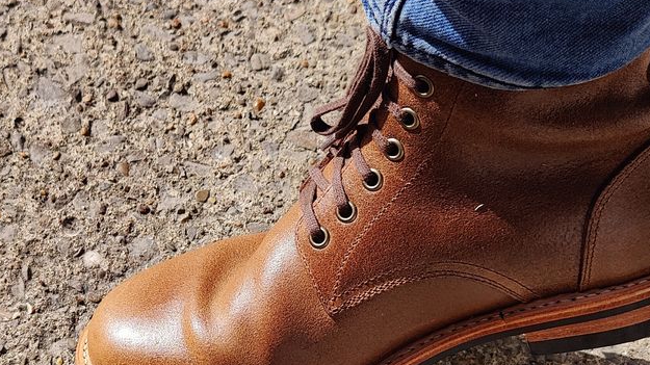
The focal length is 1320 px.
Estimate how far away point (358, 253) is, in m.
0.567
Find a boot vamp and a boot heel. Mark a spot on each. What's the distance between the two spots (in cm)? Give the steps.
Boot vamp: pixel (265, 324), depth: about 58.5 cm
Boot heel: pixel (633, 316), depth: about 57.4 cm
Difference across the image: about 16.0 cm
Depth difference = 58.5 - 57.4 = 1.1 cm
Total distance = sqrt(difference across the image^2 + depth difference^2) = sqrt(16.0^2 + 1.1^2) = 16.0 cm
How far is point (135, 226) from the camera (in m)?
0.690
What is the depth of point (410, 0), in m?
0.491
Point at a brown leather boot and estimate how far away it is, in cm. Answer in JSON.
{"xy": [425, 250], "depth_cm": 56.1}
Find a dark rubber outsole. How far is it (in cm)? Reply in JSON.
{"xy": [520, 320], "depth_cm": 58.1}
